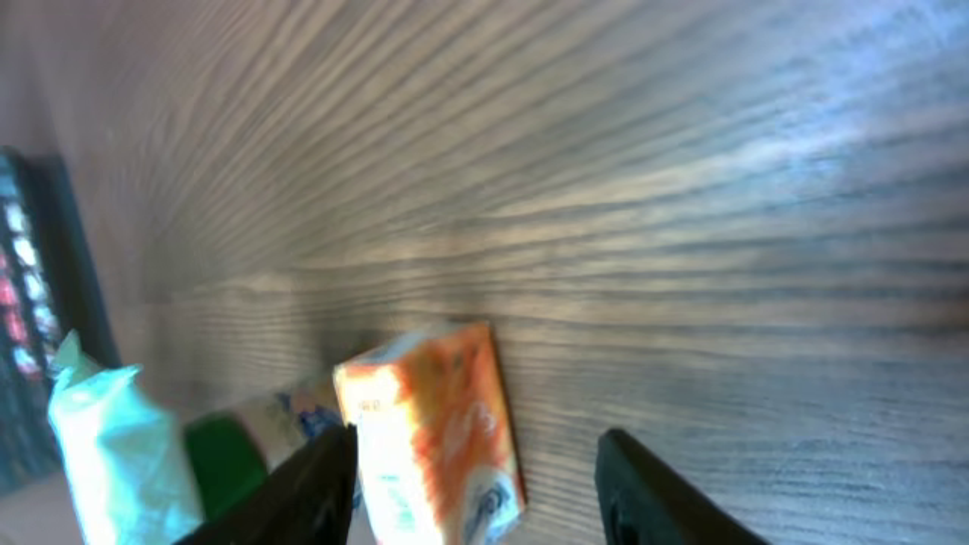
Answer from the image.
> How far should I advance the hand so its fingertips are level with the orange packet? Report lengths in inches.
approximately 1.8 in
> teleop check: sideways distance from claw to the orange packet? Report lengths in inches.
0.7 in left
